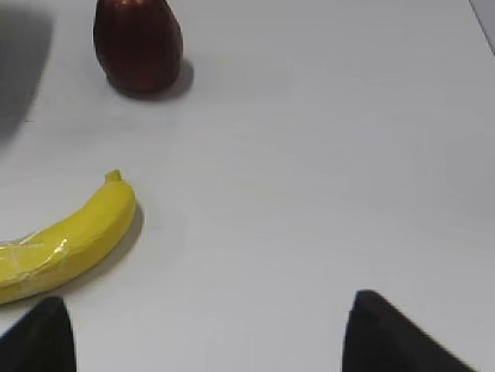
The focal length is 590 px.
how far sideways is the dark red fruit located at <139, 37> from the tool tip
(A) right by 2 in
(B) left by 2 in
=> (B) left by 2 in
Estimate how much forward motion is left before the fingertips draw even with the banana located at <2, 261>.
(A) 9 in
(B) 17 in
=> (A) 9 in
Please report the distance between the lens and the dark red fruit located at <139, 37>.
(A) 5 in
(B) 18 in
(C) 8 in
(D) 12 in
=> (B) 18 in
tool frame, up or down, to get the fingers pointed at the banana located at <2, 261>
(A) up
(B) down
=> (B) down
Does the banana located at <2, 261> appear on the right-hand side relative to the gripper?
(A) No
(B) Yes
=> (A) No
